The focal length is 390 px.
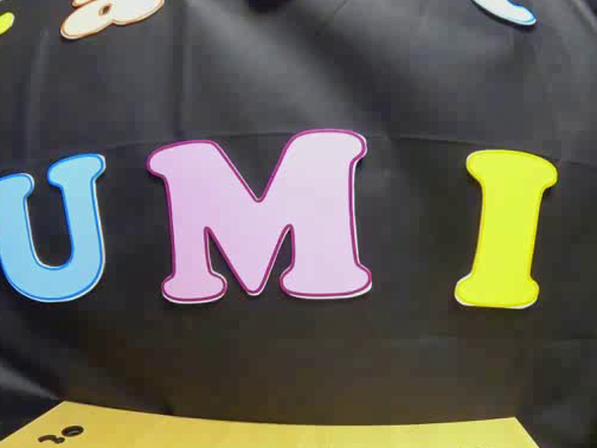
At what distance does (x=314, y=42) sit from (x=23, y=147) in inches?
23.89

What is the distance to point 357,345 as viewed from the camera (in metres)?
0.623

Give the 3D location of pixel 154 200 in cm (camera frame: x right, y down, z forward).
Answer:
(-24.6, -5.4, 63.6)

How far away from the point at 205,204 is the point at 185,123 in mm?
170

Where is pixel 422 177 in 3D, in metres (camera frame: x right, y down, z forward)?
(0.201, -0.094, 0.606)

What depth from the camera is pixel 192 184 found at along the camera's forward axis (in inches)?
24.72

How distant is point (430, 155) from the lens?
0.603m

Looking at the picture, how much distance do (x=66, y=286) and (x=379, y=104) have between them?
27.24 inches

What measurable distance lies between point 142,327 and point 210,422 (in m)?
0.279

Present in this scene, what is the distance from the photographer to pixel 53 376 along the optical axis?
0.704 metres

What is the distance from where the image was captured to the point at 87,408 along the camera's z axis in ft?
2.421

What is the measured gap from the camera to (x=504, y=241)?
23.31 inches

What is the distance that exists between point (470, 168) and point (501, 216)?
10.2 centimetres

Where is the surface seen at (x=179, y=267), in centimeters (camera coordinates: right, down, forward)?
(-20.5, 8.0, 63.7)

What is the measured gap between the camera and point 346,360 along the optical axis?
2.061 ft

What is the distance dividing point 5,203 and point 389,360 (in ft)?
2.785

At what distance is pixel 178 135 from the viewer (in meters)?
0.633

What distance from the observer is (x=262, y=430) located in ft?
2.132
